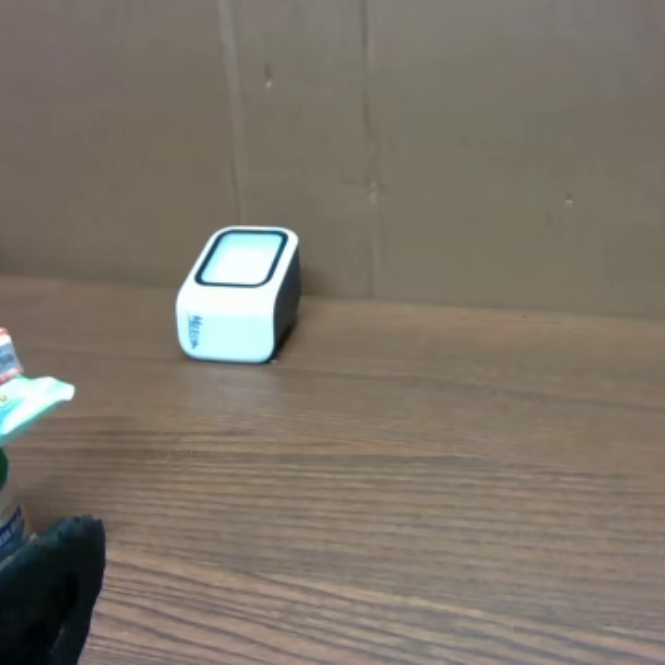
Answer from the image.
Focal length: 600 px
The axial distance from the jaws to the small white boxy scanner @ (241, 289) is 41.4 cm.
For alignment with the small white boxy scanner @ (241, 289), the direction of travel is left.
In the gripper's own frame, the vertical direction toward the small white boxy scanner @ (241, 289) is down.
